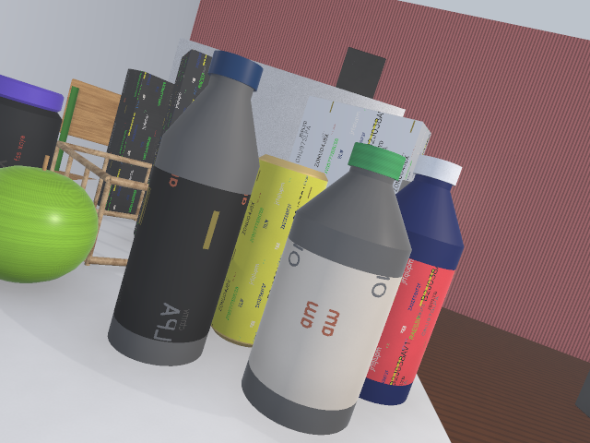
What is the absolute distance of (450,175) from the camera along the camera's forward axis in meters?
0.280

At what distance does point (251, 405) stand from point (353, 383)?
2.27 inches

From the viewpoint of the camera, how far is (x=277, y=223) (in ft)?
0.929

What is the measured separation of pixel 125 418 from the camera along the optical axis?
19.1cm

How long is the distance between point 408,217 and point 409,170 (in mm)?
257

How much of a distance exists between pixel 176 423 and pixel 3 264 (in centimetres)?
15.1

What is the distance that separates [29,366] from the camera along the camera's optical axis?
20.5 cm

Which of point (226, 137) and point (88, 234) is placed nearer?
point (226, 137)

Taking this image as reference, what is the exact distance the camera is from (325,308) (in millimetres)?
214

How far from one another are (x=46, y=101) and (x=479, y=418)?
203.8 cm

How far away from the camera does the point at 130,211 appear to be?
581mm

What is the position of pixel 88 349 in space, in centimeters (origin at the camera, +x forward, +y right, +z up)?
(23.5, -11.5, -7.2)

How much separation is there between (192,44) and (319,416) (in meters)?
0.919

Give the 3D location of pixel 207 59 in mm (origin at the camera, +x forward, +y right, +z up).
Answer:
(417, -86, 161)

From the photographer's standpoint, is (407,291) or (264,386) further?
(407,291)

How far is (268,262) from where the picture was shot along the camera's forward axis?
287 millimetres

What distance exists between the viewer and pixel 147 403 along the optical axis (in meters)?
0.206

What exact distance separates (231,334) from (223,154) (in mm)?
133

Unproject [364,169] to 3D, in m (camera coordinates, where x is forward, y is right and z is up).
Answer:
(0.228, 0.038, 0.028)

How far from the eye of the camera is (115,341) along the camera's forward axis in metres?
0.244

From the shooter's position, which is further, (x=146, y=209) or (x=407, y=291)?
(x=407, y=291)
